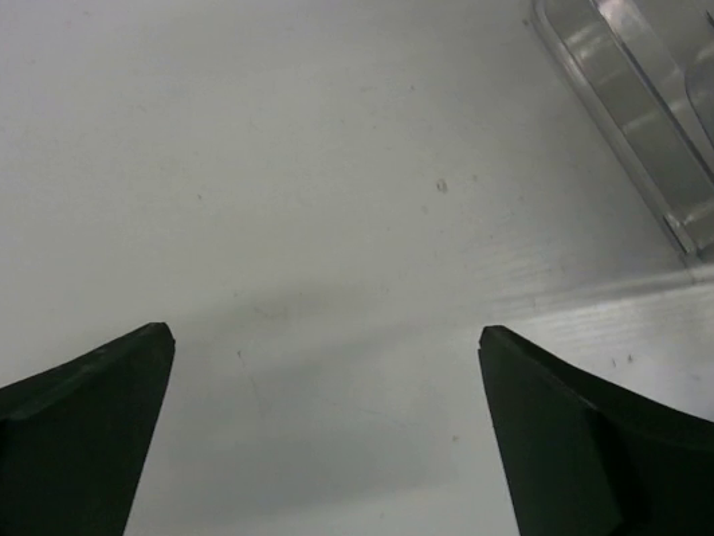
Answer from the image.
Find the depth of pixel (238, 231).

Approximately 0.293 m.

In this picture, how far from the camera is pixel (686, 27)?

It's roughly 0.183 m from the lens.

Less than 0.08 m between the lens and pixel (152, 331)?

No

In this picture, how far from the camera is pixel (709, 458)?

It's roughly 0.056 m from the lens.

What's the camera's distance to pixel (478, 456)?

Roughly 0.263 m.

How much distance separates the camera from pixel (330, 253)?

Roughly 0.284 m.

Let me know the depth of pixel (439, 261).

It's roughly 0.275 m from the lens.

